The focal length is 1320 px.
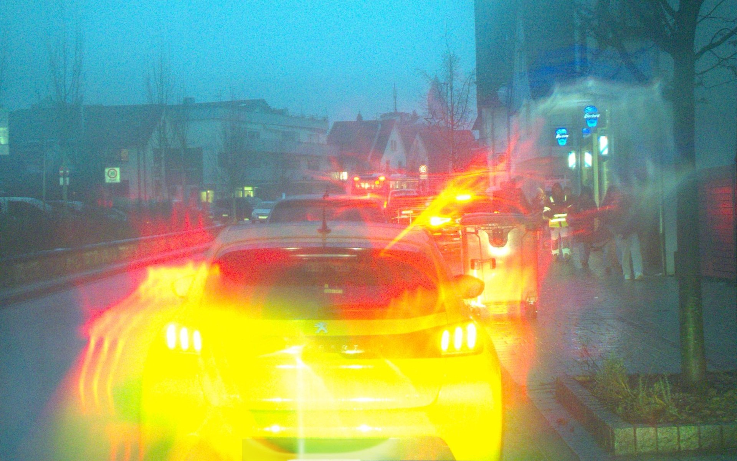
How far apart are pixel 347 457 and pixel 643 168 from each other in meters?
23.4

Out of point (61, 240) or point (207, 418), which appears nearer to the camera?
point (207, 418)

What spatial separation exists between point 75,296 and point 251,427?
1619 cm

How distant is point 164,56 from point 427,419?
39697mm

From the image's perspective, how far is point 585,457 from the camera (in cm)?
800

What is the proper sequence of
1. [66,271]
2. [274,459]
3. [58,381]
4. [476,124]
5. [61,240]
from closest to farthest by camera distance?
[274,459], [58,381], [66,271], [61,240], [476,124]

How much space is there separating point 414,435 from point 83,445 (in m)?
3.58

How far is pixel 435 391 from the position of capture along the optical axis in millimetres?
5700

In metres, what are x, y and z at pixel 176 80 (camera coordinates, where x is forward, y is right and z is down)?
(44.18, -6.36, -4.85)

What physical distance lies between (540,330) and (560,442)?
23.0 feet

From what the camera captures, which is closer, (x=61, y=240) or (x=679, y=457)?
(x=679, y=457)

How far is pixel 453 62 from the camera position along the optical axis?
36368 mm

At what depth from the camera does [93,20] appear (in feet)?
98.7

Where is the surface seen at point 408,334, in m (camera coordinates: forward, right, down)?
(5.75, 0.18, 0.47)

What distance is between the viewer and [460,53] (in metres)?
36.5

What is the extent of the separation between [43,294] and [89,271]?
5940 millimetres

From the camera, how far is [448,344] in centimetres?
584

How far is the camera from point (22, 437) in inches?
346

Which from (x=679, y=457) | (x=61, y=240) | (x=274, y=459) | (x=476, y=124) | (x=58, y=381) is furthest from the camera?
(x=476, y=124)

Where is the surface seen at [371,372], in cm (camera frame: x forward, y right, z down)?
(562, 2, 62)

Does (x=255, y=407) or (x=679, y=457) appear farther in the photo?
(x=679, y=457)

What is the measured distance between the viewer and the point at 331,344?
5.68 metres

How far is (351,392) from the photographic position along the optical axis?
5665mm
